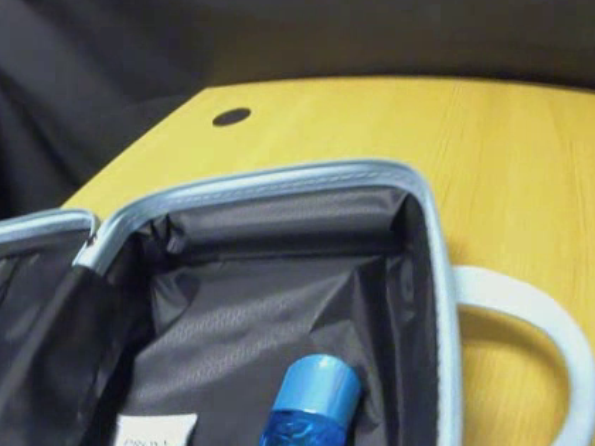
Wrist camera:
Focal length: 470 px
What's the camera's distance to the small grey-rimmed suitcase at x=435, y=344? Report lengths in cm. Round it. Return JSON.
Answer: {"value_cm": 19}
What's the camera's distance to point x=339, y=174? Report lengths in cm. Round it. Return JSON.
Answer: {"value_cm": 31}
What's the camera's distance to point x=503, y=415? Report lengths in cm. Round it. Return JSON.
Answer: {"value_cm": 22}
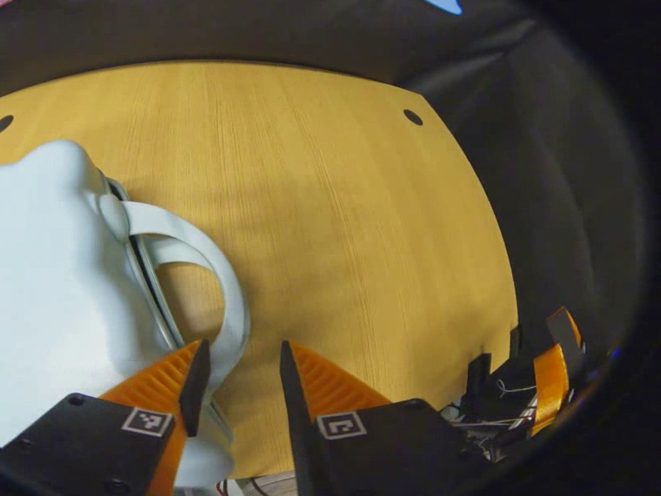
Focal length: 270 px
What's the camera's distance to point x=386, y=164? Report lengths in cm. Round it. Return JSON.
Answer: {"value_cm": 43}
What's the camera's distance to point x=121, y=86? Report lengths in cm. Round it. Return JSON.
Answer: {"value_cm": 27}
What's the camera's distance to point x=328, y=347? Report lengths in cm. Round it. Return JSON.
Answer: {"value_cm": 29}
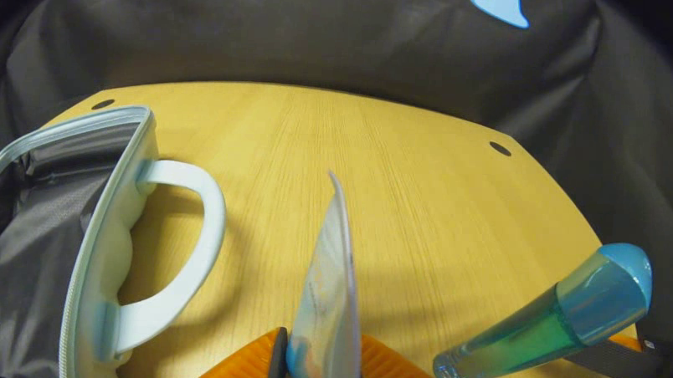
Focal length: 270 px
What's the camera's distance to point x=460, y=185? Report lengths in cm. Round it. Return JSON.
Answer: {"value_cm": 32}
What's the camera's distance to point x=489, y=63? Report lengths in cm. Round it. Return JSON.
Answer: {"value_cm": 46}
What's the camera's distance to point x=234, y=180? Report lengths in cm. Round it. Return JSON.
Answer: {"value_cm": 25}
